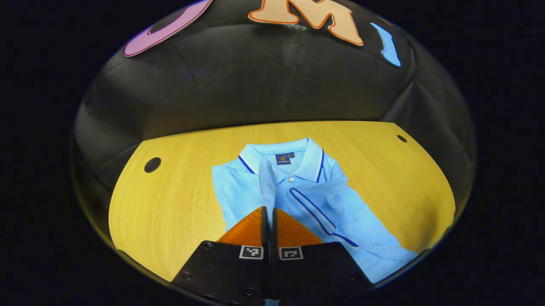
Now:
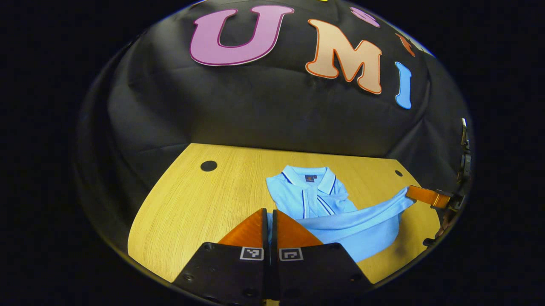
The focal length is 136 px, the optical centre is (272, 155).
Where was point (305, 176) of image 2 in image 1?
[276, 156]
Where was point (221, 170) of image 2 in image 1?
[164, 168]
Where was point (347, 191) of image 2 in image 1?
[345, 173]
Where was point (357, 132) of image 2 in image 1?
[343, 90]
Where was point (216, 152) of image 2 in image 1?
[163, 145]
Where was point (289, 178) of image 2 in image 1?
[248, 163]
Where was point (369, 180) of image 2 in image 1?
[371, 152]
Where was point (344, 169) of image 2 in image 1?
[334, 139]
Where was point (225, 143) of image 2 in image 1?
[174, 130]
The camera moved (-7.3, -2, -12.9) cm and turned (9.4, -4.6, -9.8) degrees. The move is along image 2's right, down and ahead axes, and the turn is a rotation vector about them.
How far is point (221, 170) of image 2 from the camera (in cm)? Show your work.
In image 1: (164, 168)
Lens distortion: too large to triangulate
Estimated depth ~ 36.2 cm
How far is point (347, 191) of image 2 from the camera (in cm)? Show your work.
In image 1: (345, 173)
Lens distortion: too large to triangulate
Estimated depth ~ 33.6 cm
